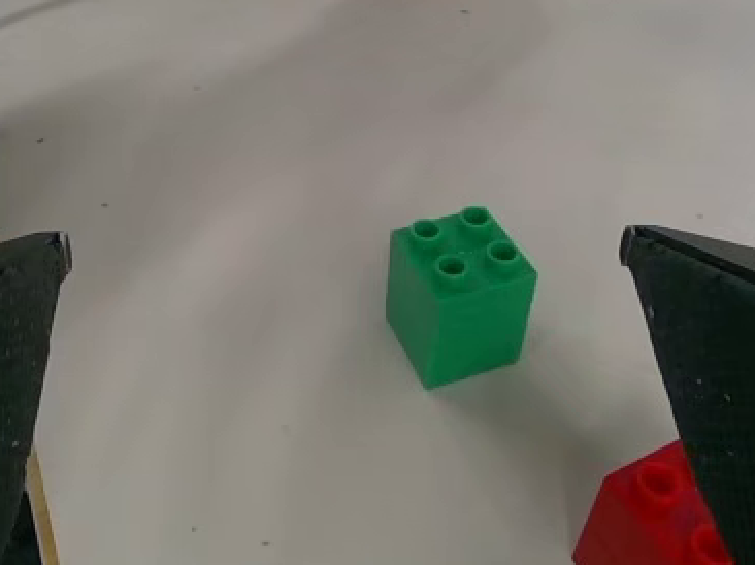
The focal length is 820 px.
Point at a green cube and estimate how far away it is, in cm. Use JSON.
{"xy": [458, 277], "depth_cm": 22.4}
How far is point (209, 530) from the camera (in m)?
0.21
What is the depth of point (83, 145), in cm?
34.2
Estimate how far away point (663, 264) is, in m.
0.09
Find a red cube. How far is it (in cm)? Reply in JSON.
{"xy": [650, 553], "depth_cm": 17.3}
